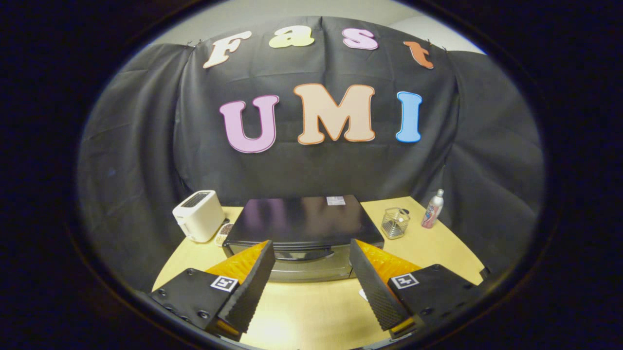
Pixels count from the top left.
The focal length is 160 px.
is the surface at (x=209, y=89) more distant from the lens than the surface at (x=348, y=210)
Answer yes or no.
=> Yes
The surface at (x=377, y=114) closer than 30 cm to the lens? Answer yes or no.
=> No
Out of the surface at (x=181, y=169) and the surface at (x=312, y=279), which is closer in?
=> The surface at (x=312, y=279)
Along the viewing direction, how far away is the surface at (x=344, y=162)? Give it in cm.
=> 72.8 cm
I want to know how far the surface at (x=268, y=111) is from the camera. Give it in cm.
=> 60.4 cm
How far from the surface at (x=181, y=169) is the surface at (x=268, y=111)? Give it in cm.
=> 63.2 cm
